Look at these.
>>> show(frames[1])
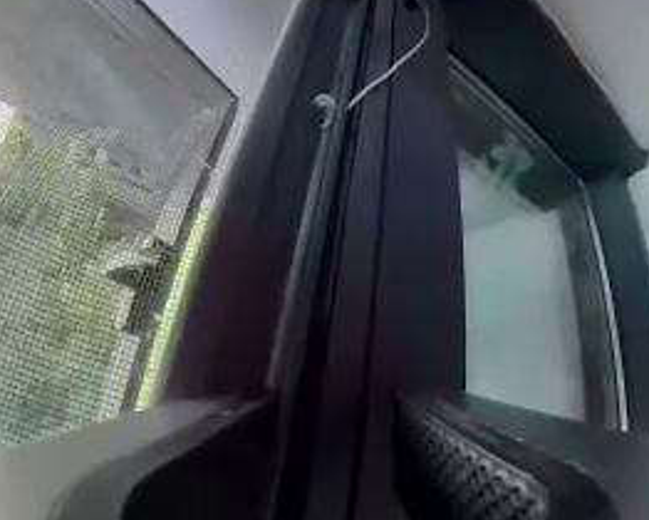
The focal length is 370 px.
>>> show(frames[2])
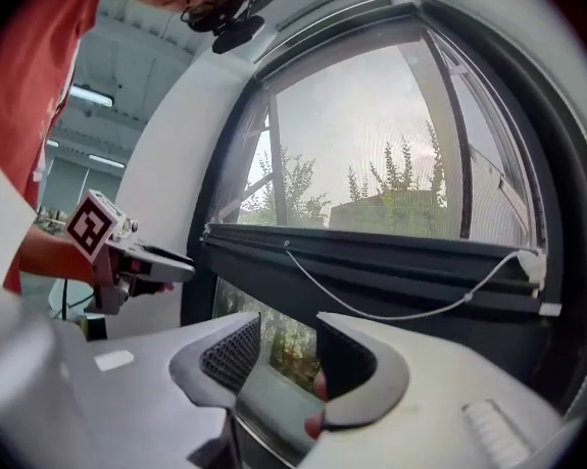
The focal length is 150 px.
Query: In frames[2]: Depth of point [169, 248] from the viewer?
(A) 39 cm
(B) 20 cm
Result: (A)
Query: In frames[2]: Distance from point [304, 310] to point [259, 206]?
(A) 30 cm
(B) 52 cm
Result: (B)
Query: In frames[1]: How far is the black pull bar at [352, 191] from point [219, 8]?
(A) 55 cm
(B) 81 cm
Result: (A)
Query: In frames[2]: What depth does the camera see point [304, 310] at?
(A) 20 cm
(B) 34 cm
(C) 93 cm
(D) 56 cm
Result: (A)
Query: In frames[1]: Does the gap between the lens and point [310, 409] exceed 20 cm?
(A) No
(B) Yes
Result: (A)
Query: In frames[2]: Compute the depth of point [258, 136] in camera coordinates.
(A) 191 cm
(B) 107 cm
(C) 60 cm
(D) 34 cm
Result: (C)
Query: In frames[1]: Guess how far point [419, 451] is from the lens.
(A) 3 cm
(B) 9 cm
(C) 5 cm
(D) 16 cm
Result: (B)
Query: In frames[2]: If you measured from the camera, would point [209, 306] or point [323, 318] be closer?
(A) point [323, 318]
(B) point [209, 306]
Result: (A)
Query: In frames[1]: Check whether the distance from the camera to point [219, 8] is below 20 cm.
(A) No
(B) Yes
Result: (A)
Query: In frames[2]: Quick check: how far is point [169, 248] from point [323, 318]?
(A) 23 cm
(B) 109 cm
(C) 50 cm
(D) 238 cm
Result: (C)
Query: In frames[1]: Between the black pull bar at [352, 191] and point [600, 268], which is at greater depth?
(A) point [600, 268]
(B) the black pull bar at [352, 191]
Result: (A)
